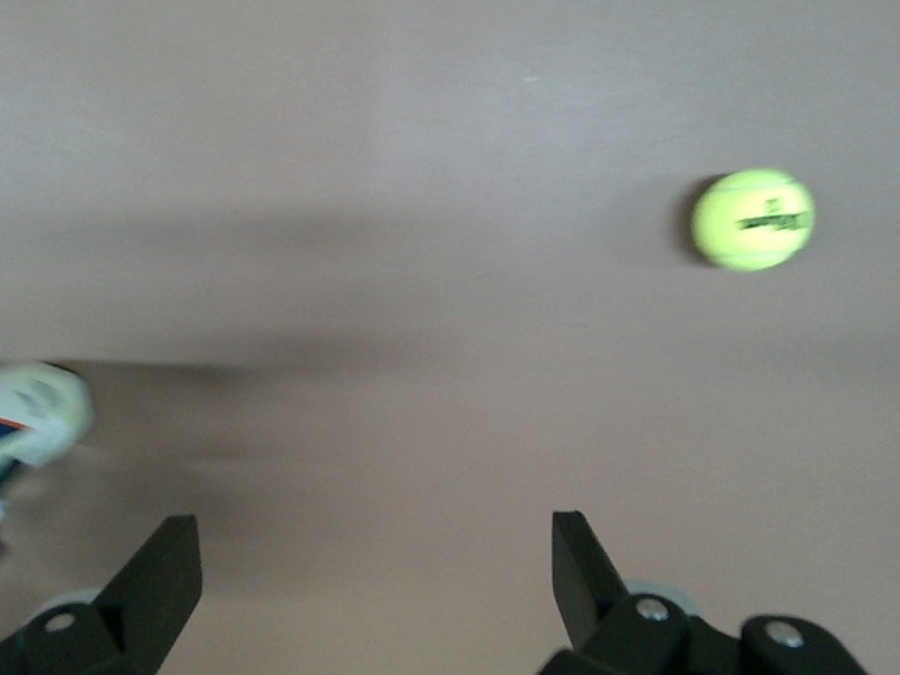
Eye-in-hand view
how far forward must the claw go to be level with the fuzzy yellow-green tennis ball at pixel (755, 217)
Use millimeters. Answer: 226 mm more.
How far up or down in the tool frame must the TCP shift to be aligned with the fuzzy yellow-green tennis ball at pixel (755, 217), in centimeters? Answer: Go 9.1 cm up.
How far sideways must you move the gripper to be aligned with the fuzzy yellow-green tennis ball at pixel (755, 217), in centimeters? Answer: Roughly 23.0 cm to the right.
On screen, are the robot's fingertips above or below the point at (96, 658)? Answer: The robot's fingertips appear above the point at (96, 658) in the frame.
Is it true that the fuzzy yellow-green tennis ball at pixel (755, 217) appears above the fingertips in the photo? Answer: Yes.
